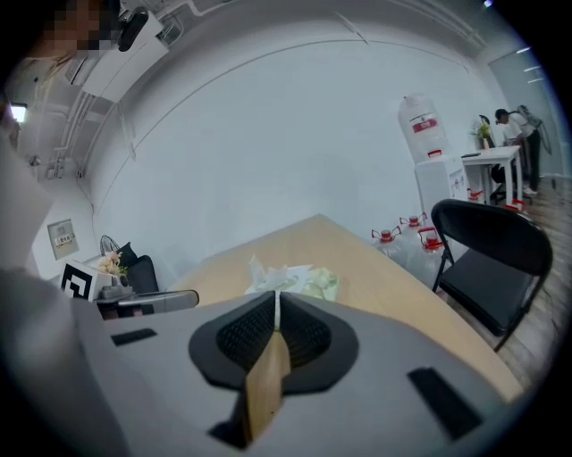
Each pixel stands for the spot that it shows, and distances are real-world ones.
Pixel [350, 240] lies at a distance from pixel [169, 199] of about 1335 millimeters.
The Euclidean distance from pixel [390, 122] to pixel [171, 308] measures 1386 millimeters.
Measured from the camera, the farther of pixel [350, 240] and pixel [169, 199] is pixel [169, 199].
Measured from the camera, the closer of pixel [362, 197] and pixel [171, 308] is pixel [171, 308].
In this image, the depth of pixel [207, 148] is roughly 838 millimeters.
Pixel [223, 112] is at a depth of 765 millimeters.
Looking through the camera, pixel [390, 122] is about 676 millimeters away.
